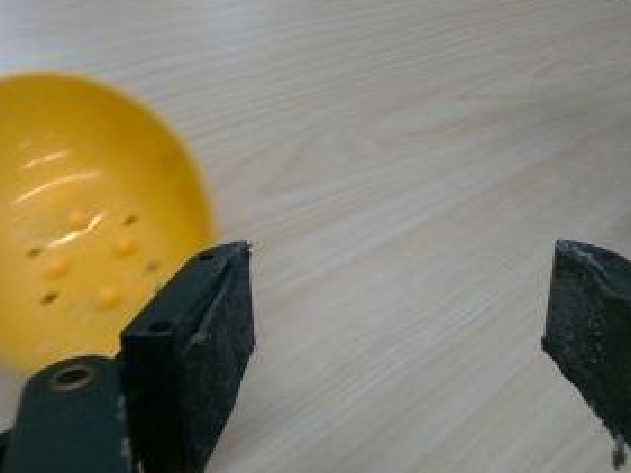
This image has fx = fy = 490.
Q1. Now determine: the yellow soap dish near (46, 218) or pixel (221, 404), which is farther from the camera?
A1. yellow soap dish near (46, 218)

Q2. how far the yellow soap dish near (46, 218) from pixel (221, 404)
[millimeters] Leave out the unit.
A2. 125

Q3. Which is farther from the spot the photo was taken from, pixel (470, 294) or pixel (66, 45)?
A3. pixel (66, 45)

